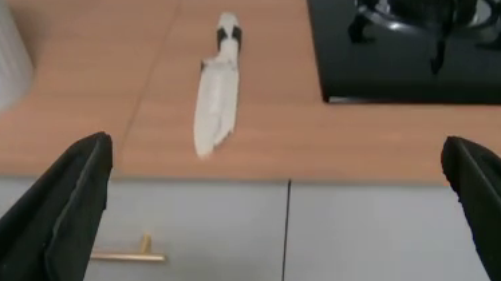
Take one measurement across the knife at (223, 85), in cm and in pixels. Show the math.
Physical span ≈ 4.0 cm
Opposite edges: (199, 83), (238, 87)
Apparent span = √((238 - 199)² + (87 - 83)²) = 39 px
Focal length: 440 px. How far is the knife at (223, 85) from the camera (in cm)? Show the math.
Distance from the camera = focal length · physical span / apparent span = 440 · 4.0 / 39 = 45.1 cm
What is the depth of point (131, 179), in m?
0.419
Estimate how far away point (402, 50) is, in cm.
52.0
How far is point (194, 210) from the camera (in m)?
0.455
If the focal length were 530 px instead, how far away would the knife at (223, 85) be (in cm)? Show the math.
Distance from the camera = focal length · physical span / apparent span = 530 · 4.0 / 39 = 54.4 cm
